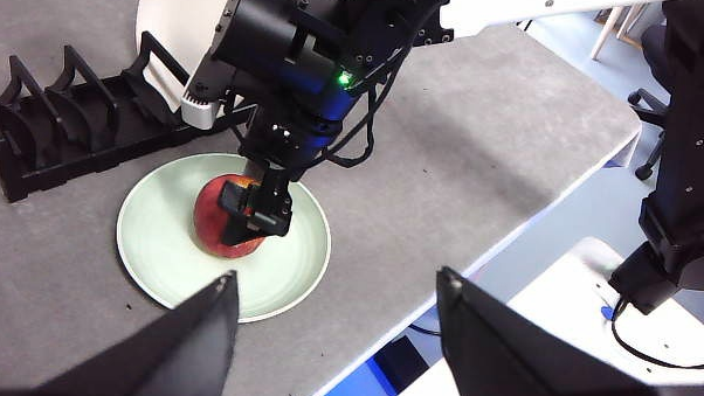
Query: What lateral offset do the fingertips have to make up to be aligned with the plate at (296,272)? [inches] Use signs: + is right.
Result: -1.6
Query: tool tip to the apple at (222,220), distance please
[inches]
Result: 13.7
